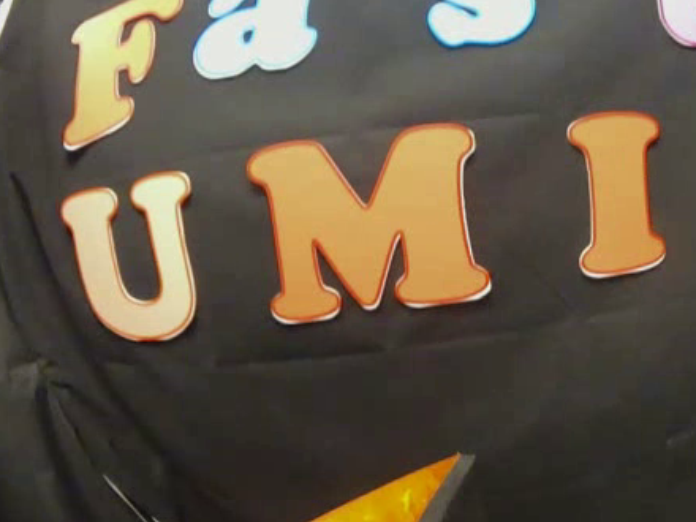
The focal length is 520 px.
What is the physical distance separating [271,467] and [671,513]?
2.828ft

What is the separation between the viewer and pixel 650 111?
0.81 meters

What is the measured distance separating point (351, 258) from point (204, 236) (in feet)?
0.94

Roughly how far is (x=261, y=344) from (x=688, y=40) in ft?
3.56

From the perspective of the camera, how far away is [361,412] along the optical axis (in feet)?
3.04

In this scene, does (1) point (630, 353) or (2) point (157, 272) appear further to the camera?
(2) point (157, 272)

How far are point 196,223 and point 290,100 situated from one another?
299 mm

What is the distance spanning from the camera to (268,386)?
0.95 m

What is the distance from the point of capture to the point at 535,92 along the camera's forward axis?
2.780 feet

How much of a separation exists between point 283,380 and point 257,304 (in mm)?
161

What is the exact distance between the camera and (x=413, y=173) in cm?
87.7

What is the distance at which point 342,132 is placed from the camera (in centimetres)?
89.8

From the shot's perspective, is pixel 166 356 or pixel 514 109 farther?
pixel 166 356

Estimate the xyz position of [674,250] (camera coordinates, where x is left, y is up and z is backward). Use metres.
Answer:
(-0.592, 0.022, -0.812)

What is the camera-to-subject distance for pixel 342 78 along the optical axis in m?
0.90

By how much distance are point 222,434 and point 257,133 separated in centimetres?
64.8

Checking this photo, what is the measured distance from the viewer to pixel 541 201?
0.85 meters

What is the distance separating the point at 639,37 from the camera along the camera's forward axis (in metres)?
0.82

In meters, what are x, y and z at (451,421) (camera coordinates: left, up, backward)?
(-0.170, -0.335, -0.900)

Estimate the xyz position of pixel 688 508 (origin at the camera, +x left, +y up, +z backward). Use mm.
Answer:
(-669, -653, -836)

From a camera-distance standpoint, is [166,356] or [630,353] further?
[166,356]
